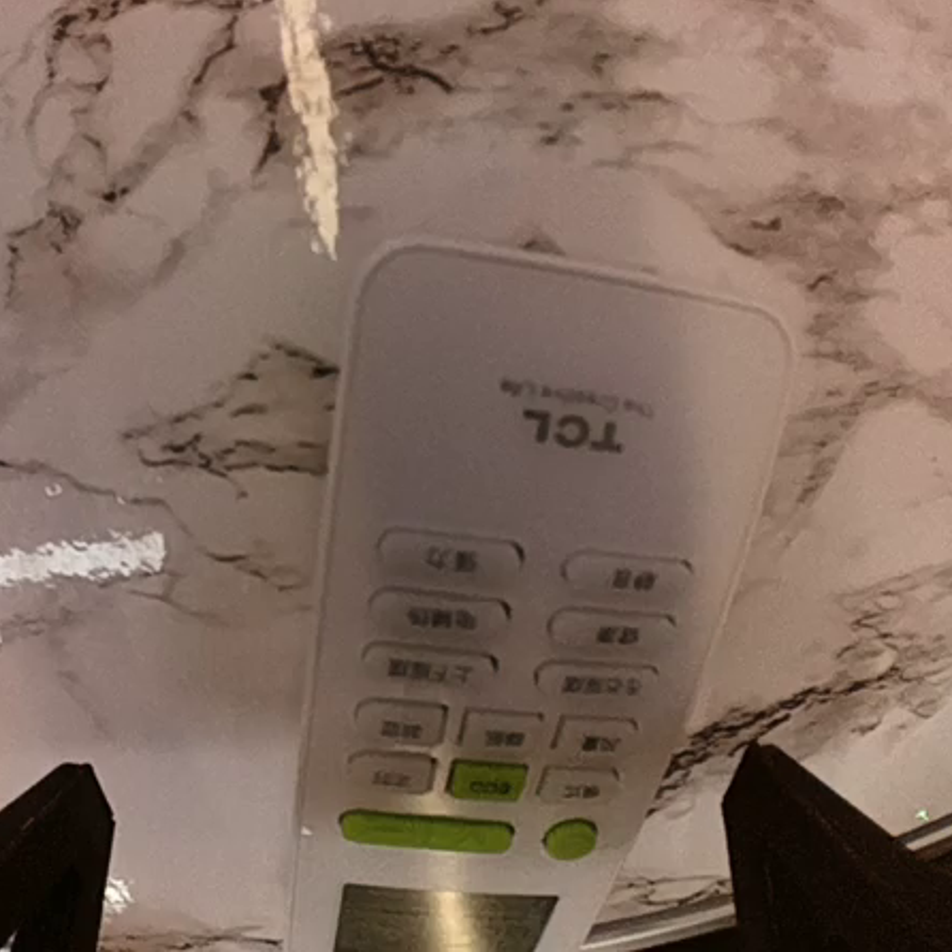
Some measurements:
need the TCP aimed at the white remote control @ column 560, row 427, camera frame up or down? Up.
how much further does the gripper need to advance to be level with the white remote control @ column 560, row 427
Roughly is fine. About 0.03 m.
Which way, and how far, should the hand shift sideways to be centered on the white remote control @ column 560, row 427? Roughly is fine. 0.02 m to the right.
